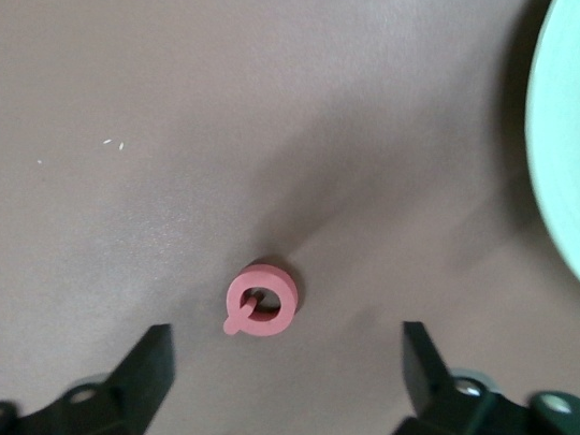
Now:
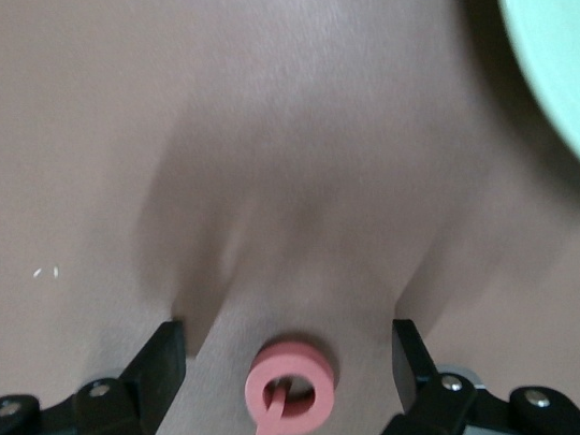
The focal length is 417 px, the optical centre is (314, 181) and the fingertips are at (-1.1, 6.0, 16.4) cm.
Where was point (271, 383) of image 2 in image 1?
[249, 290]
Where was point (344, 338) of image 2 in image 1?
[316, 278]
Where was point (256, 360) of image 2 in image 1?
[244, 269]
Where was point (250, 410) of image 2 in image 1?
[227, 304]
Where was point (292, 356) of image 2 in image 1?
[272, 276]
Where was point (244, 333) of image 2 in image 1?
[243, 246]
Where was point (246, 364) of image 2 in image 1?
[236, 270]
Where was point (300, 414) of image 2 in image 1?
[263, 320]
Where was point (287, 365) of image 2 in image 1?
[266, 281]
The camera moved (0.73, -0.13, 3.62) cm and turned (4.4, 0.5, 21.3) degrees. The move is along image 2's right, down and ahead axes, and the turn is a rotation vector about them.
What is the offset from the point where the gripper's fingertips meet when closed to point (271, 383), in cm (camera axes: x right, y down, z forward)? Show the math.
Same point in image 1: (249, 290)
Lens distortion: small
With the camera's turn undone = (249, 290) rotated by (-4.4, -0.5, -21.3) degrees = (295, 342)
Parallax in y = 342 − 383 = -41 px
Pixels from centre = 342 − 181 = 161 px
Depth = (focal length × move down − pixels from centre × move ahead) ÷ parallax = (417 × (-0.13) − 161 × 3.62) ÷ (-41) = (-54.21 − 582.82) ÷ (-41) = -637.03 ÷ (-41) = 15.5 cm
Right of the camera = (x − centre x) × depth ÷ focal length = (271 − 314) × 15.5 ÷ 417 = -1.6 cm
Down from the camera = (y − centre y) × depth ÷ focal length = (383 − 181) × 15.5 ÷ 417 = 7.5 cm
Offset = (right, down, depth) − fingertips = (-1.6, 7.5, 15.5) − (-1.1, 6.0, 16.4) = (-0.5, 1.5, -0.9) cm
Is that point where the fingertips would close? maybe
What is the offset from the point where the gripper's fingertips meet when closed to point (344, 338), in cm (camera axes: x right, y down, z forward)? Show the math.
Same point in image 1: (316, 278)
Lens distortion: small
With the camera's turn undone = (316, 278) rotated by (-4.4, -0.5, -21.3) degrees = (354, 305)
Parallax in y = 305 − 338 = -33 px
Pixels from centre = 305 − 181 = 124 px
Depth = (focal length × move down − pixels from centre × move ahead) ÷ parallax = (417 × (-0.13) − 124 × 3.62) ÷ (-33) = (-54.21 − 448.88) ÷ (-33) = -503.09 ÷ (-33) = 15.2 cm
Right of the camera = (x − centre x) × depth ÷ focal length = (344 − 314) × 15.2 ÷ 417 = 1.1 cm
Down from the camera = (y − centre y) × depth ÷ focal length = (338 − 181) × 15.2 ÷ 417 = 5.7 cm
Offset = (right, down, depth) − fingertips = (1.1, 5.7, 15.2) − (-1.1, 6.0, 16.4) = (2.2, -0.3, -1.2) cm
Is that point where the fingertips would close? maybe
